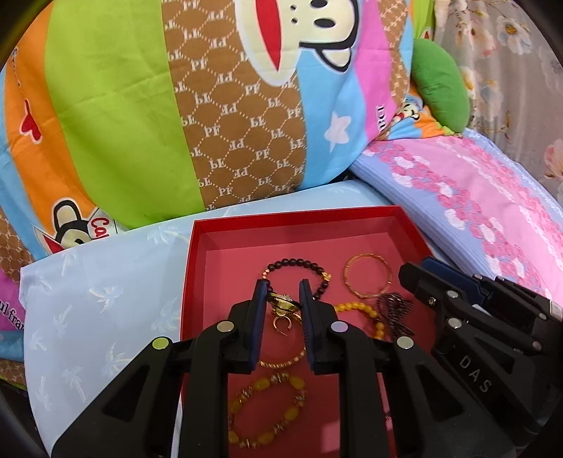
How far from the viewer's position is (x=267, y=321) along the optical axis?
18.8 cm

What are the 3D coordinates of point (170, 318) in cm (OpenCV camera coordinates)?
(-11.1, 9.0, 18.4)

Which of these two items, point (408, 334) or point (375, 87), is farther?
point (375, 87)

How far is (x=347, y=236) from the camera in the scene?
25.8 centimetres

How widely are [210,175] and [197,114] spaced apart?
0.247 feet

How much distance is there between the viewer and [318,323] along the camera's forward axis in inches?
3.17

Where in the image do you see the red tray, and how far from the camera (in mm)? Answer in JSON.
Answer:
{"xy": [190, 268], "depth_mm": 175}

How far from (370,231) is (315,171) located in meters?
0.116

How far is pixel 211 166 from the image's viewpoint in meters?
0.233

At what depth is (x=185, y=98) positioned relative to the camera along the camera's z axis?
0.177 meters

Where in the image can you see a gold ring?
(283, 304)

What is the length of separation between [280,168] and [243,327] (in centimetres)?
21.8

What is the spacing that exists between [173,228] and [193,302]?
109 mm

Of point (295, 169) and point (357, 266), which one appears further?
point (295, 169)

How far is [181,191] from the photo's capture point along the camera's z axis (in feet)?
0.780

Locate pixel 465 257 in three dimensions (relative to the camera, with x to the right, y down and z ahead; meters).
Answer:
(0.237, 0.037, 0.203)

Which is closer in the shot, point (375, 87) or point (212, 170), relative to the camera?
point (212, 170)

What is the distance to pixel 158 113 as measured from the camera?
175 millimetres

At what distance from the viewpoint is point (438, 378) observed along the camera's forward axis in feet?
0.143
